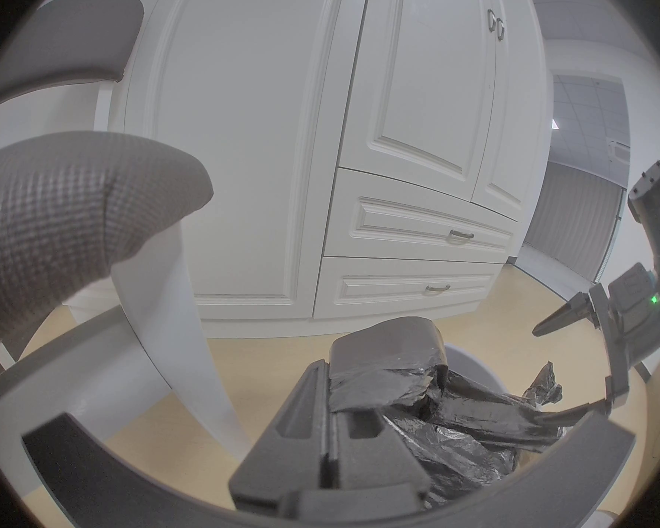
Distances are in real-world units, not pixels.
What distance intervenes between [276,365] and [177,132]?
1.715 ft

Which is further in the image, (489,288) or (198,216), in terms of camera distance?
(489,288)

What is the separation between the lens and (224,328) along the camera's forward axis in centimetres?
43.9

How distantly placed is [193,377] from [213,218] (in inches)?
12.47

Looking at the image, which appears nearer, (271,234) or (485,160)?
(271,234)

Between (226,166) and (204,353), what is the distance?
31.4 centimetres

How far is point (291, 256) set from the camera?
0.392 m

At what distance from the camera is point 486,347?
0.562m

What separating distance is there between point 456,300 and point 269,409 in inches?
27.74

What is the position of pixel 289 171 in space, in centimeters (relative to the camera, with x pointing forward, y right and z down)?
(31.4, -7.0, -16.1)

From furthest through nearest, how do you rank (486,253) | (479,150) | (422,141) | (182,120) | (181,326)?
(486,253) > (479,150) > (422,141) > (182,120) > (181,326)

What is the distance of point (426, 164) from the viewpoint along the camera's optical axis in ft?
1.213

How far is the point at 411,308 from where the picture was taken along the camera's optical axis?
587mm

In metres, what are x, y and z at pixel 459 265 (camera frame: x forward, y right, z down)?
(0.555, 0.420, 0.005)

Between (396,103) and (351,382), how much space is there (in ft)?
1.436

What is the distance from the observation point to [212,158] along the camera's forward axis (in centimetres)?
26.6

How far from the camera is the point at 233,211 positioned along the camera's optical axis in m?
0.318

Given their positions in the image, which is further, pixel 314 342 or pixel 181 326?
pixel 314 342

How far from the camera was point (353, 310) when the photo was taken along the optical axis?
1.688 feet

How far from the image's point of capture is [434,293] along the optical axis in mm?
586

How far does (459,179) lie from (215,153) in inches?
21.08

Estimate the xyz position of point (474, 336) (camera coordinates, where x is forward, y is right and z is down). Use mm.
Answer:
(618, 562, 279)

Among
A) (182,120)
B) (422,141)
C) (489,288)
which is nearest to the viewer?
(182,120)
